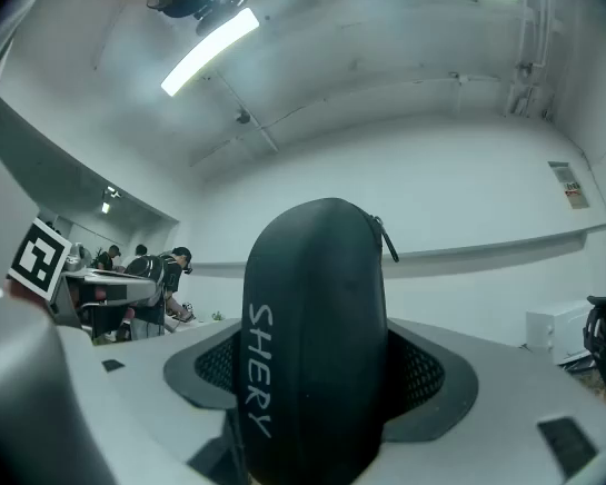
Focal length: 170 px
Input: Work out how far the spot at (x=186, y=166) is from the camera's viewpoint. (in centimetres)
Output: Maybe 258.8 cm.
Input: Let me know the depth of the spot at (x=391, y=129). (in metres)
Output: It's roughly 1.504 m from the lens.
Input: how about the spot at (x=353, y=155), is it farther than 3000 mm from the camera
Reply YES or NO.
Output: NO.
